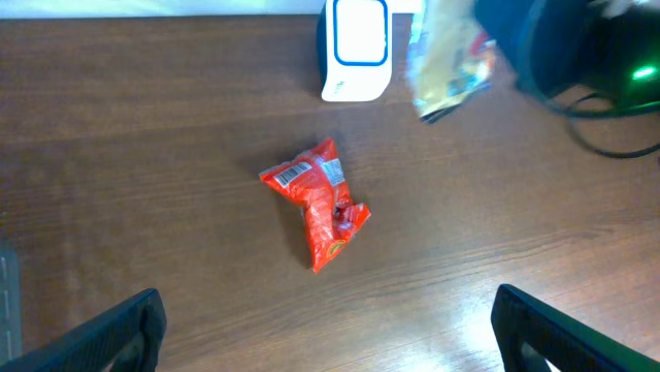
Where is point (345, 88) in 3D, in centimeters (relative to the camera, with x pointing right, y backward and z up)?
(1.9, -45.3, 13.3)

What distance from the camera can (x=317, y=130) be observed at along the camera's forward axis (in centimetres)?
47.4

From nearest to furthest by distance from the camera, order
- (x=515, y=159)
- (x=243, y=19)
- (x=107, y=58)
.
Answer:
(x=107, y=58)
(x=243, y=19)
(x=515, y=159)

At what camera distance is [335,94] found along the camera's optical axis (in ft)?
1.527

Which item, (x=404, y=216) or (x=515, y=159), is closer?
(x=404, y=216)

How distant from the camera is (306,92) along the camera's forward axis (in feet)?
1.569

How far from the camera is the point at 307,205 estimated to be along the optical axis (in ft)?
1.315

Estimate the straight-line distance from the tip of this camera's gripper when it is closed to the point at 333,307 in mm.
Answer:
369

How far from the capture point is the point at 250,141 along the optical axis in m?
0.446

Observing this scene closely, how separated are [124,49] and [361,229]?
388 millimetres

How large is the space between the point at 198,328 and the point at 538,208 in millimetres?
549

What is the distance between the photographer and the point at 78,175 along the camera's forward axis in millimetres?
387

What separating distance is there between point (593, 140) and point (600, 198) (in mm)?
111

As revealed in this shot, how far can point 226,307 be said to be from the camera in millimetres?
407

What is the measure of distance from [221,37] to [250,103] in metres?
0.101

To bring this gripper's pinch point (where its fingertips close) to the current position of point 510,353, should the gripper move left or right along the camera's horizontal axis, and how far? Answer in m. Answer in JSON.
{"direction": "right", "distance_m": 0.047}

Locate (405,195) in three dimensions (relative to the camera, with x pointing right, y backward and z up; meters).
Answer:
(0.109, -0.495, -0.013)

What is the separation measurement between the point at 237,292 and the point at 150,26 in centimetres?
36.3

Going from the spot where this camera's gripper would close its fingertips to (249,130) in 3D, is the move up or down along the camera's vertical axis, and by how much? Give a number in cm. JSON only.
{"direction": "up", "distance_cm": 10.9}

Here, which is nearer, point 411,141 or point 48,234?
point 48,234

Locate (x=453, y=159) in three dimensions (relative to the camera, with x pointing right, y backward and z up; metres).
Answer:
(0.191, -0.528, 0.043)

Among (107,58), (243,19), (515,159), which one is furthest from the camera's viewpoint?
(515,159)

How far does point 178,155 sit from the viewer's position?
0.420 metres

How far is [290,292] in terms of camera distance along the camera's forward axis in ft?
1.411

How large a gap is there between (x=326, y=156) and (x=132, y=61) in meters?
0.274

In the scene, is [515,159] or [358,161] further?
[515,159]

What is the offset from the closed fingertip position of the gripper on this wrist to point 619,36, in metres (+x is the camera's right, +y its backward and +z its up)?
(0.184, -0.116, 0.129)
